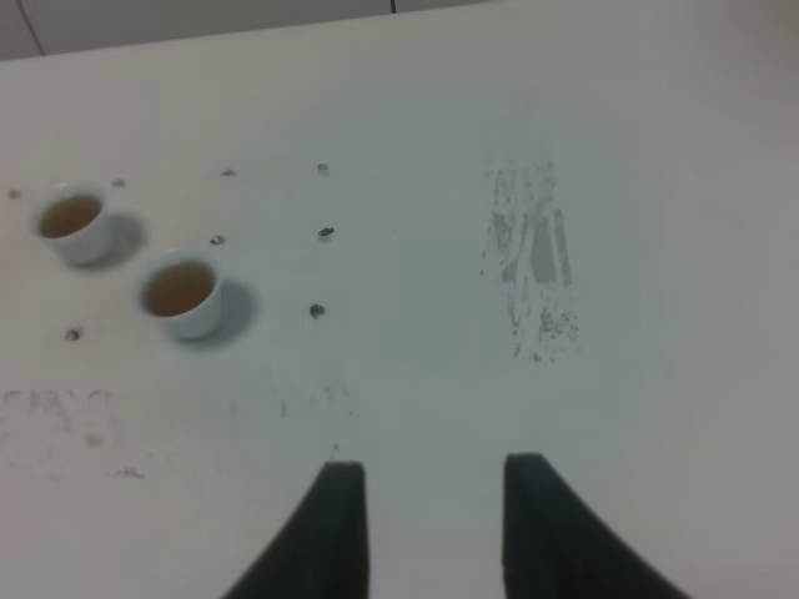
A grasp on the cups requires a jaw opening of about 5 centimetres.
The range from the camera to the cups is 51 centimetres.
